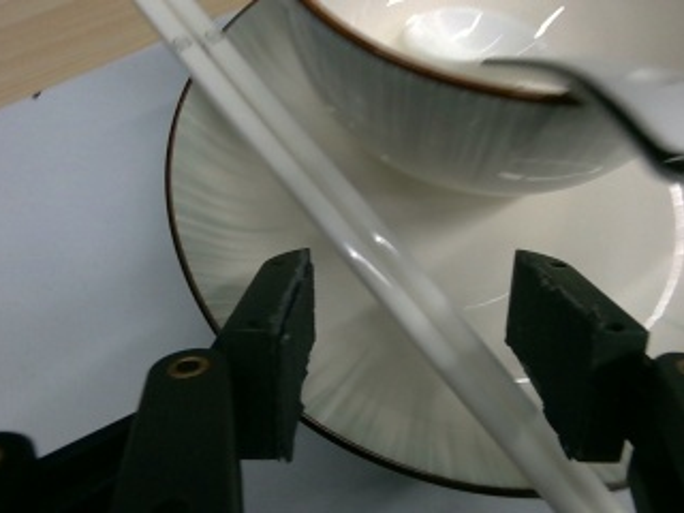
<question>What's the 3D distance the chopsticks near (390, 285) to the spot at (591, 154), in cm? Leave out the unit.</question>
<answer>4.8</answer>
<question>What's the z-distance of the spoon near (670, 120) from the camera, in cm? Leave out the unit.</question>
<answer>5.4</answer>
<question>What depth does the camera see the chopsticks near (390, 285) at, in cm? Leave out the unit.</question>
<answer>9.5</answer>
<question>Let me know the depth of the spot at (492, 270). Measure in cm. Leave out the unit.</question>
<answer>13.8</answer>
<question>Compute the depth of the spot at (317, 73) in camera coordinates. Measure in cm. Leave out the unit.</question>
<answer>10.6</answer>
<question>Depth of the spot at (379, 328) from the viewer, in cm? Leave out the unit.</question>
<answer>13.0</answer>
